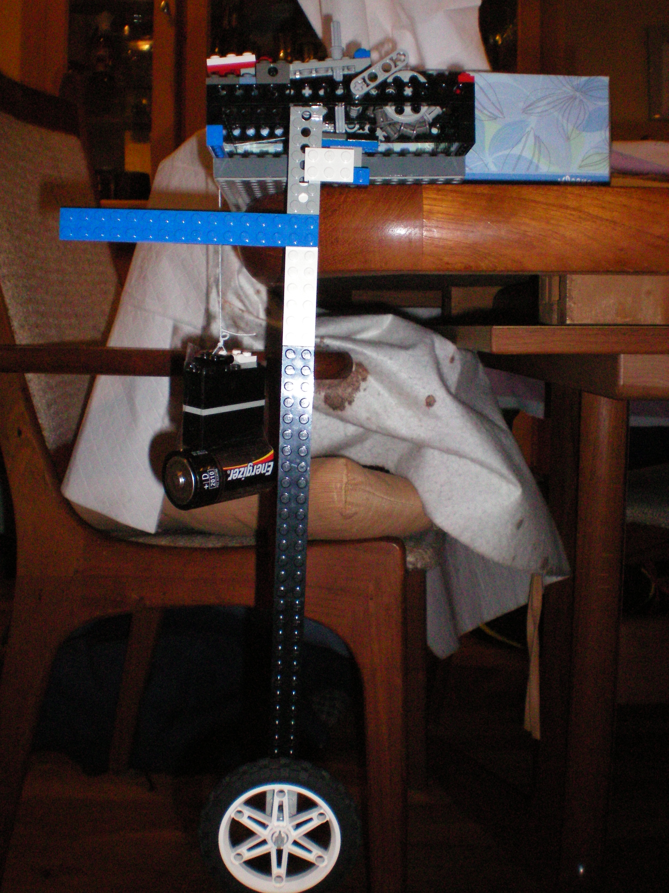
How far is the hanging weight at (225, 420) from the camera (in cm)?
55.2
